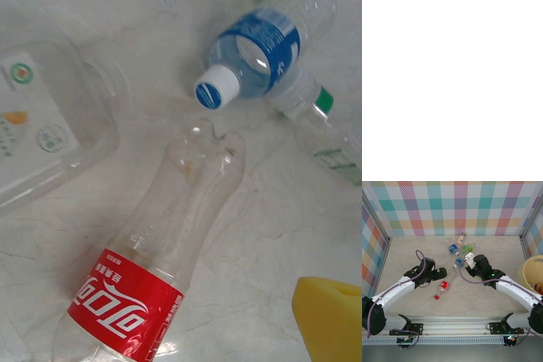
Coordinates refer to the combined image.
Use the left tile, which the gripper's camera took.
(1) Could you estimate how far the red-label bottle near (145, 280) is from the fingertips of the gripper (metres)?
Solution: The fingertips are 0.09 m from the red-label bottle near (145, 280).
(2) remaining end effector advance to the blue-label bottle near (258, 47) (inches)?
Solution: The blue-label bottle near (258, 47) is 7 in ahead.
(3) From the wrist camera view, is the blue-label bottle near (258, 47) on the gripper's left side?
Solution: no
